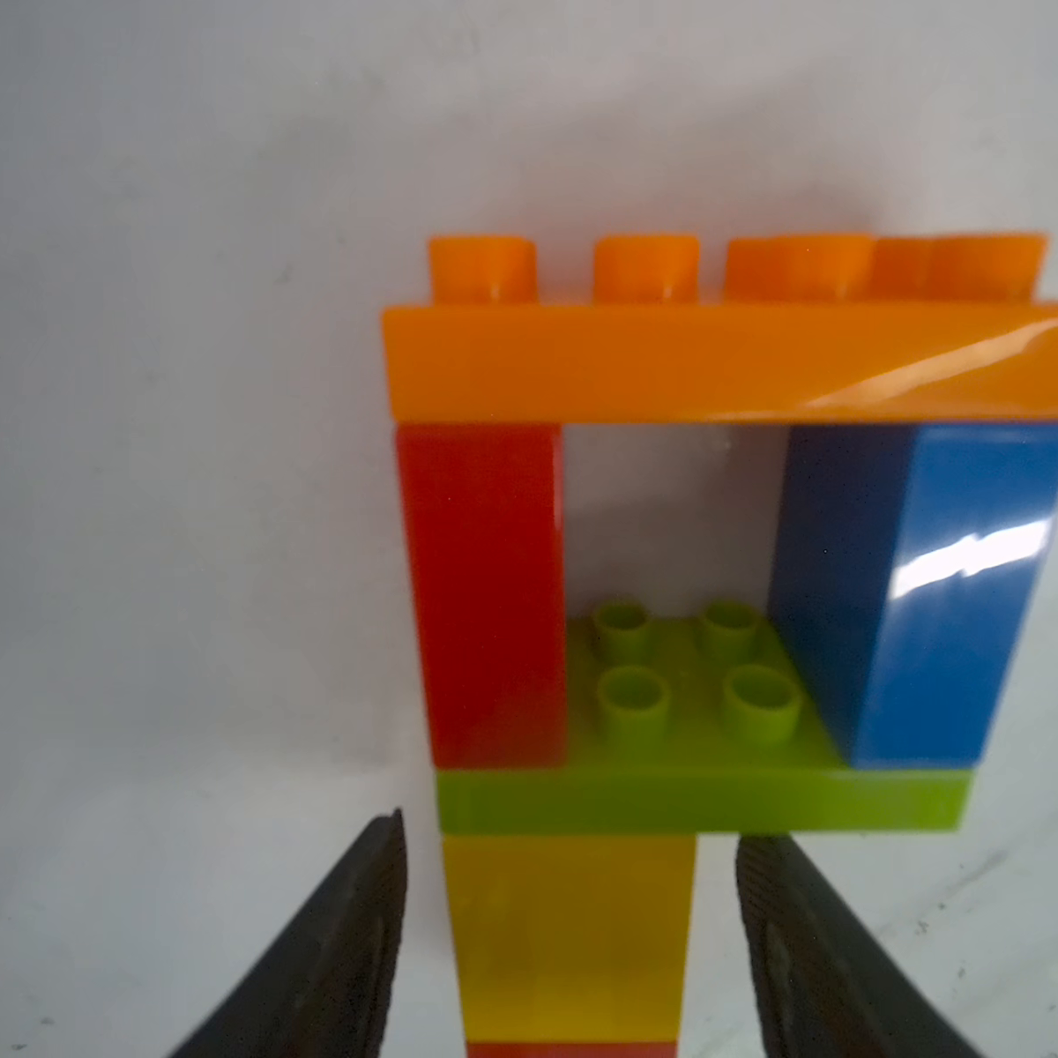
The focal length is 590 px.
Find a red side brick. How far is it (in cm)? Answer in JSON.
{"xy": [484, 594], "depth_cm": 6.0}
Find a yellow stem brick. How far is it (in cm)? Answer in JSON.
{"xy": [564, 924], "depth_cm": 7.7}
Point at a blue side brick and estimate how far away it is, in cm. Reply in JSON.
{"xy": [946, 594], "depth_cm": 6.1}
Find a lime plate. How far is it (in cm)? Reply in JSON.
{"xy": [697, 800], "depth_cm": 6.9}
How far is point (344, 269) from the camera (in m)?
0.078
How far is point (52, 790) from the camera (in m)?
0.110
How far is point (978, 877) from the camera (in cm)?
11.9
